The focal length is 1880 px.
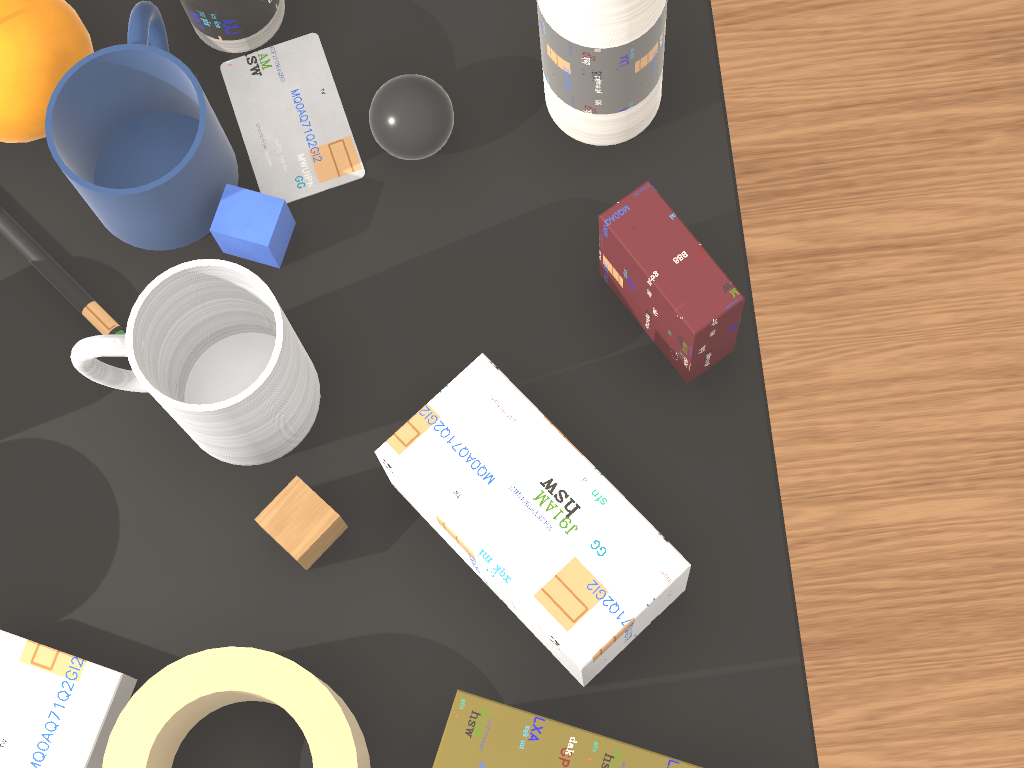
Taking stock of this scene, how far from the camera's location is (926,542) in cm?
183.2

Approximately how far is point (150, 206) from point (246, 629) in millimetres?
208

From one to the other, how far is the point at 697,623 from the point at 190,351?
27.9 centimetres

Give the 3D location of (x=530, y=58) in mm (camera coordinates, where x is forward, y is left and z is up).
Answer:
(973, -10, 169)

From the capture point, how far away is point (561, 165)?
0.957 metres

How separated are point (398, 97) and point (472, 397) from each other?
169 millimetres

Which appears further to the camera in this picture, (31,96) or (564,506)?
(31,96)

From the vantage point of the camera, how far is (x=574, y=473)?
0.839m

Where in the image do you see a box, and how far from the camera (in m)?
(669,282), 0.847 m

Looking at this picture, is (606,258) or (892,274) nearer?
(606,258)

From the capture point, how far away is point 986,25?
1.970 metres

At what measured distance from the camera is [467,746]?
0.790 metres

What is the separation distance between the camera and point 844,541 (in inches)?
72.32

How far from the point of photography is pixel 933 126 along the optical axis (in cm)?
194.4

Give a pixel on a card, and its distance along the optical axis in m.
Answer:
[292, 119], 0.970 m

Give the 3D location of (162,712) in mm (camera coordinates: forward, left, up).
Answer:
(847, 158, -148)

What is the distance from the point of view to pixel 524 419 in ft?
2.778

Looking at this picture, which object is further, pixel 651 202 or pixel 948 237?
pixel 948 237

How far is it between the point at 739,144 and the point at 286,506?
1.157 m
